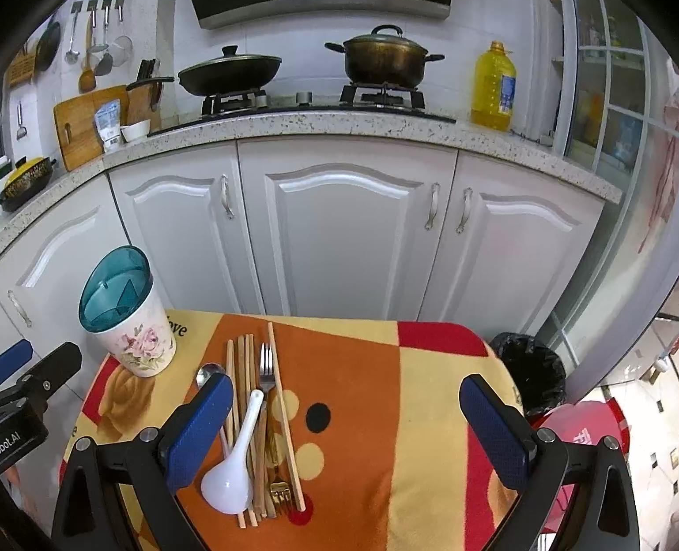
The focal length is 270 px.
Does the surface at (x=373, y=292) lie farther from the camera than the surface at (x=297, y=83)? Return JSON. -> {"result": false}
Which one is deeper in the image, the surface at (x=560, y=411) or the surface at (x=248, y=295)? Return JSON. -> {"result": "surface at (x=248, y=295)"}
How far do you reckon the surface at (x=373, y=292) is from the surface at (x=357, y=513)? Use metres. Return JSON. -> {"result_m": 0.553}
